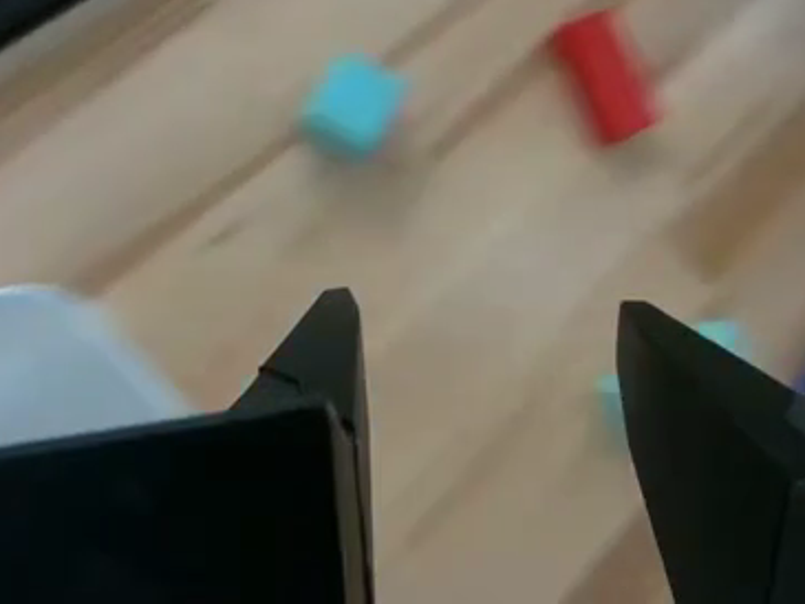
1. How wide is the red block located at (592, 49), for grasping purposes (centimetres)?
3.3
